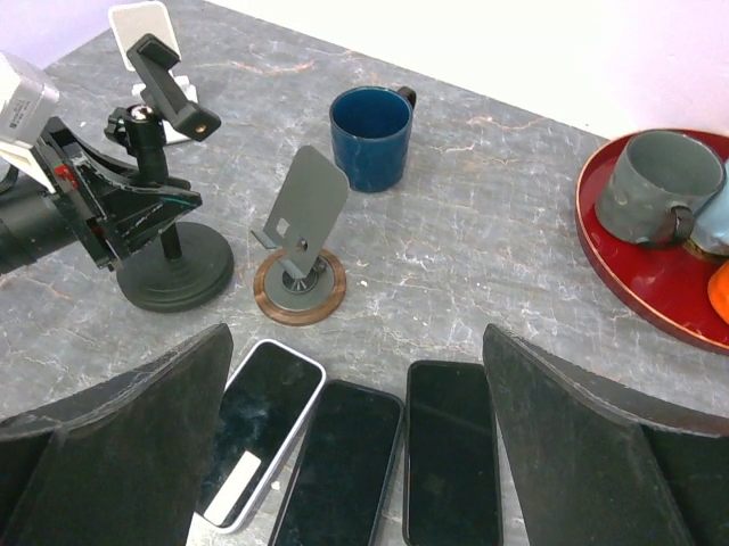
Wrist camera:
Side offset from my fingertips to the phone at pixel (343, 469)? 1.3 cm to the left to line up with the phone at pixel (343, 469).
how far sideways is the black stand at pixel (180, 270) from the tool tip I'd say 17.7 cm to the left.
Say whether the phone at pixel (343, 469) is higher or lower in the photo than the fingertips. In the photo, the phone at pixel (343, 469) appears lower than the fingertips.
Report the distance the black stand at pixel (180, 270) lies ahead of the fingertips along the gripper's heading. Something like 20.9 cm.
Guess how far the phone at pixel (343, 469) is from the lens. I'd say 35.2 cm.
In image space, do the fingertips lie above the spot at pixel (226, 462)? Yes.
